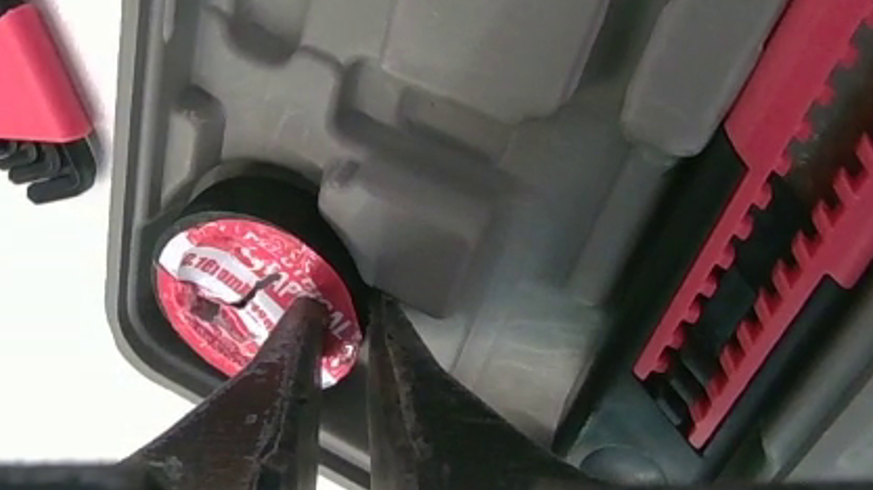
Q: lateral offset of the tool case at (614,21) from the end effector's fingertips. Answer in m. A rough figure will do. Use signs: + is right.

0.04

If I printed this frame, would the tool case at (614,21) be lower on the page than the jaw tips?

no

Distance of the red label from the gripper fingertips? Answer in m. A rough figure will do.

0.02

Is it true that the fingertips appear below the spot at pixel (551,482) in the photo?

no

